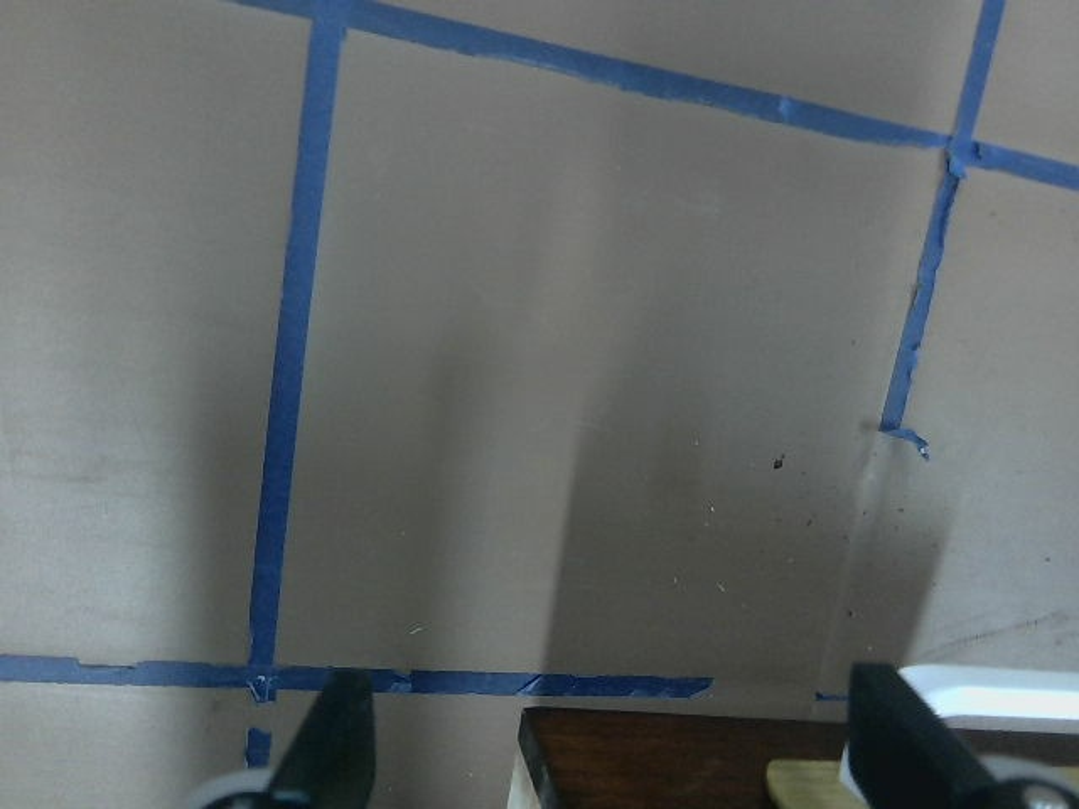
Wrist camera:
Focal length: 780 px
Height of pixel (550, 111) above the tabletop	0.0 cm
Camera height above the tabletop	28.5 cm
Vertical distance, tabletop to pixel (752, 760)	11.5 cm
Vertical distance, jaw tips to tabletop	14.6 cm
